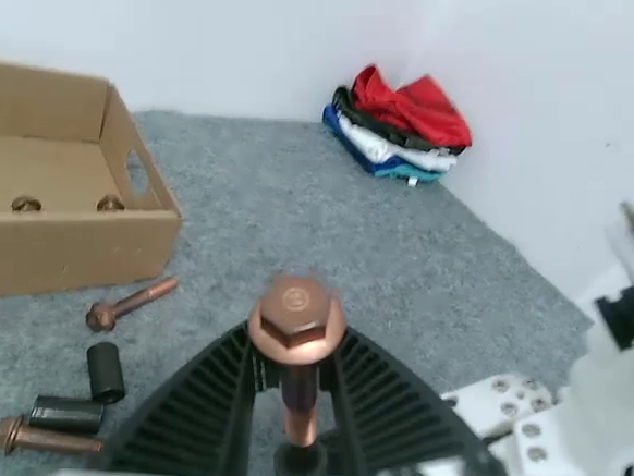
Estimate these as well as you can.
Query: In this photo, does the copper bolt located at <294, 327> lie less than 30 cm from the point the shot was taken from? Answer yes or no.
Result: yes
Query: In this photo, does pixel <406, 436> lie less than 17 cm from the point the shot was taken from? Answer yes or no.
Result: yes
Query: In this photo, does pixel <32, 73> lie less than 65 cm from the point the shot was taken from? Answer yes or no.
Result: yes
